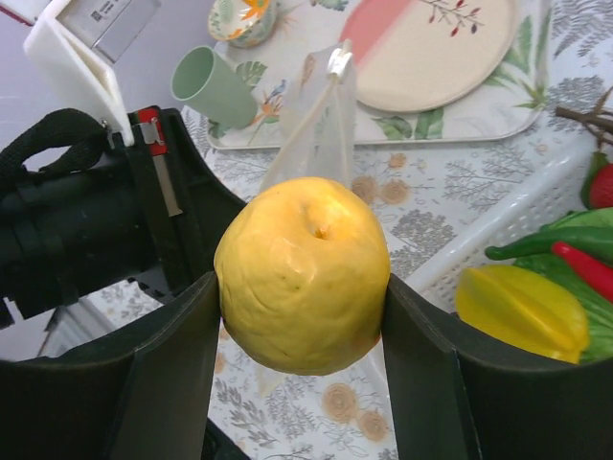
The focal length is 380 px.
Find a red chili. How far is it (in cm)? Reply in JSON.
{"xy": [590, 268], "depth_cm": 22.6}
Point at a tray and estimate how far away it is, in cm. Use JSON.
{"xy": [508, 103], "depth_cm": 39.3}
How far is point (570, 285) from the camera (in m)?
0.25
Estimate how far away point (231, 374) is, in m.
0.47
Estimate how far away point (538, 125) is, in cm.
37.8
